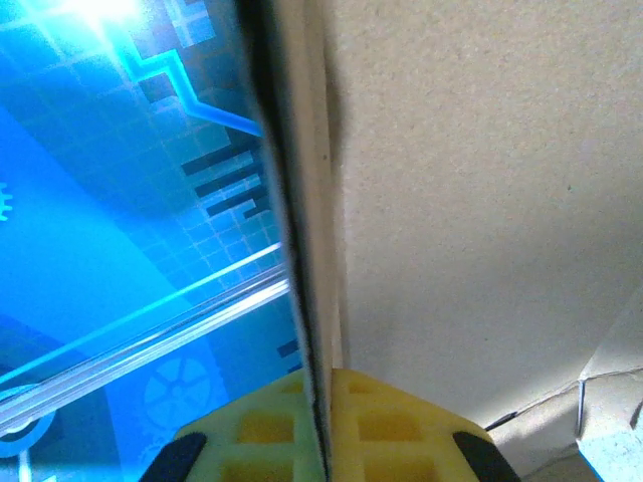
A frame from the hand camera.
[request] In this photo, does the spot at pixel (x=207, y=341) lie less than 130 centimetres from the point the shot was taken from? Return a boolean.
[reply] True
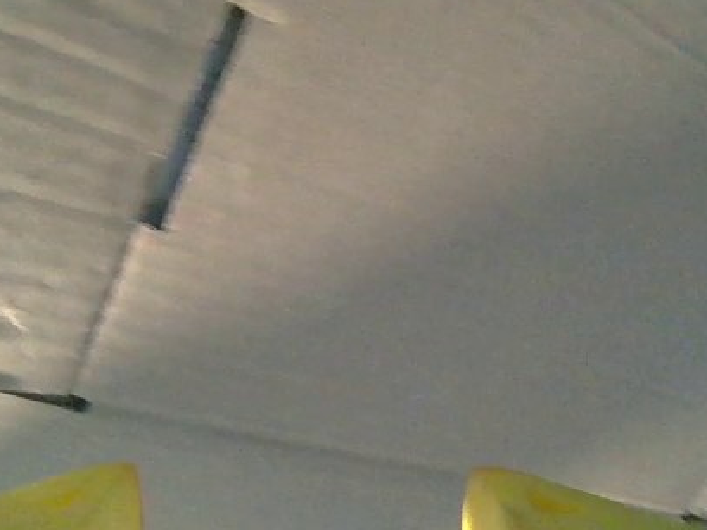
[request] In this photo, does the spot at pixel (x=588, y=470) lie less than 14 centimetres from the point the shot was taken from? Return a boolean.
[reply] False
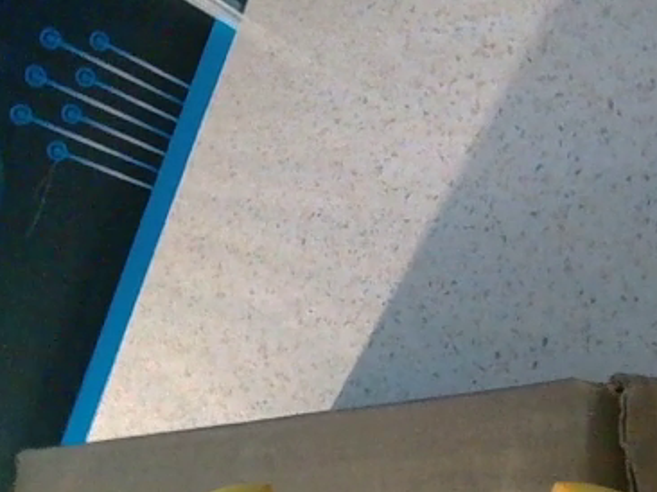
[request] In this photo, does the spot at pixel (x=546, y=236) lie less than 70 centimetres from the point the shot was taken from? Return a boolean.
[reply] True
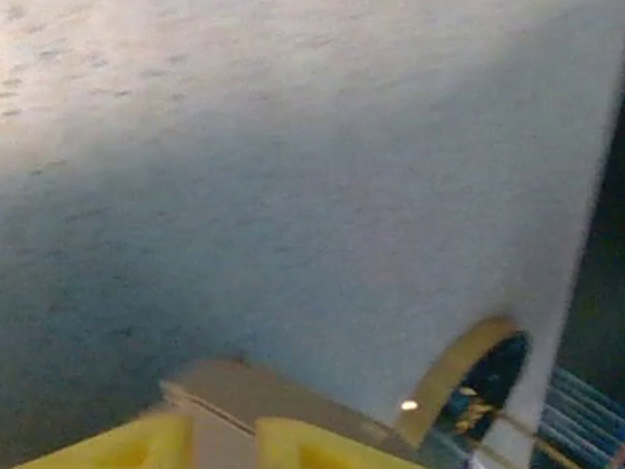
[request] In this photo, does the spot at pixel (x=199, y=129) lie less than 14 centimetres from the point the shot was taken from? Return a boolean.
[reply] False
